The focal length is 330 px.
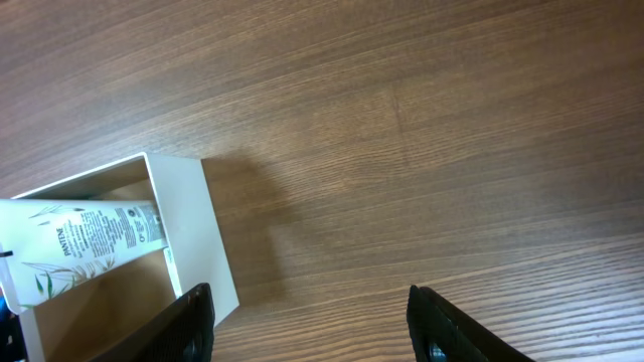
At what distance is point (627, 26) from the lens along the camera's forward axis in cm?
32.6

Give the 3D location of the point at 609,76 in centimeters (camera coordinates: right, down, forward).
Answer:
(29.6, -10.5, 32.9)

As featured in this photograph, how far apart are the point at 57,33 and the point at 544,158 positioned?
62.7 centimetres

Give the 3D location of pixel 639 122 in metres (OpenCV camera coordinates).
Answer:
(0.321, -0.058, 0.324)

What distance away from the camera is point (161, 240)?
1.058 ft

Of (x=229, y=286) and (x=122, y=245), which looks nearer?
(x=122, y=245)

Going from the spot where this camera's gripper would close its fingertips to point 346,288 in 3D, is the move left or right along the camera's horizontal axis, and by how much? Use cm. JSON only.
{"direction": "right", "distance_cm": 3.2}

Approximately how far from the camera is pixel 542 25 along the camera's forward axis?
13.37 inches

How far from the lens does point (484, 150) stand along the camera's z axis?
34.8cm

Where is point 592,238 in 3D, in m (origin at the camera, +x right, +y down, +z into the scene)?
(0.279, 0.060, 0.330)

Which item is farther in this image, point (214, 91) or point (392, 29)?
point (214, 91)

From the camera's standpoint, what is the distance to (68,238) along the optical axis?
237 millimetres

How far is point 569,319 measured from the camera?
1.092 ft

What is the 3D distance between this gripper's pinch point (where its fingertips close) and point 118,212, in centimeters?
25.7

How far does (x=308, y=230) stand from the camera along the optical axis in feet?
1.247

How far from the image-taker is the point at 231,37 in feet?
1.307

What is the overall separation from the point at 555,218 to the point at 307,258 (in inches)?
10.56

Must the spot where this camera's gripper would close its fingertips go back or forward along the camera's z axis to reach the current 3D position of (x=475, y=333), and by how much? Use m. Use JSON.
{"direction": "back", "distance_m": 0.031}

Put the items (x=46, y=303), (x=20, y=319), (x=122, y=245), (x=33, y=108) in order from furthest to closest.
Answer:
(x=33, y=108)
(x=46, y=303)
(x=20, y=319)
(x=122, y=245)

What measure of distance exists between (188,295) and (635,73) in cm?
44.7

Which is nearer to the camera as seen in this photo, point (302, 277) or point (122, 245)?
point (122, 245)

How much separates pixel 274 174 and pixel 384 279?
17.4 centimetres

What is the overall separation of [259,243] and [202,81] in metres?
0.212

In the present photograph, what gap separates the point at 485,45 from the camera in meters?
0.349

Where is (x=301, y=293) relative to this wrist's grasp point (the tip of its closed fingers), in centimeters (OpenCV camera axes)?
(-2.0, 9.7, 28.6)

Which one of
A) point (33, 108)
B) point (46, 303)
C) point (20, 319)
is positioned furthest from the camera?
point (33, 108)

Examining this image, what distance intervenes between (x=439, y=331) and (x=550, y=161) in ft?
1.129
